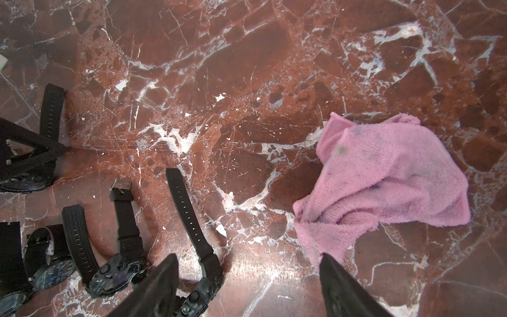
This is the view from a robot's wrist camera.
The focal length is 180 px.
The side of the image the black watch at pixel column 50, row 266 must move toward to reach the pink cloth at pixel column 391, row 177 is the right.
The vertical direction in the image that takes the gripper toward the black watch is down.
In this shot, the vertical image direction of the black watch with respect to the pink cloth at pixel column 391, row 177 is down.
